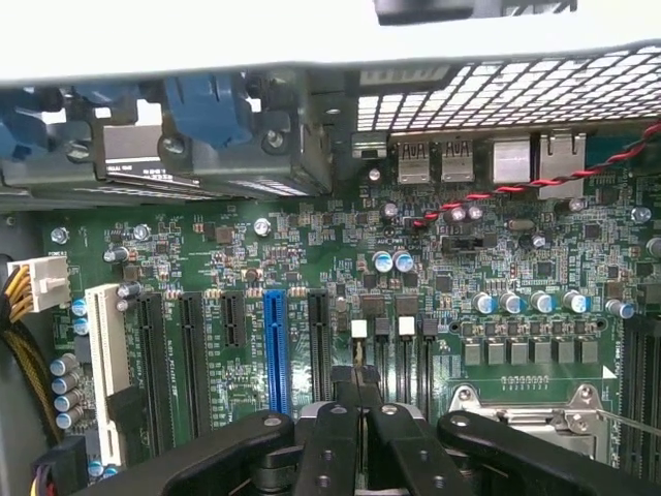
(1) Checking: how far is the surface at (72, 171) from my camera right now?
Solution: roughly 83 millimeters
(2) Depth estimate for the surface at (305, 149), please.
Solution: roughly 85 millimeters
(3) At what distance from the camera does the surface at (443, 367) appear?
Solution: roughly 193 millimeters
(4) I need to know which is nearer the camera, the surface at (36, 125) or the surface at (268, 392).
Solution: the surface at (36, 125)
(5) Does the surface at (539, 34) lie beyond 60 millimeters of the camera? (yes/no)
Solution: no
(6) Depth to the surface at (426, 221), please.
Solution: roughly 165 millimeters
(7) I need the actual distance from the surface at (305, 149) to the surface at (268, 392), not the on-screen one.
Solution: roughly 148 millimeters
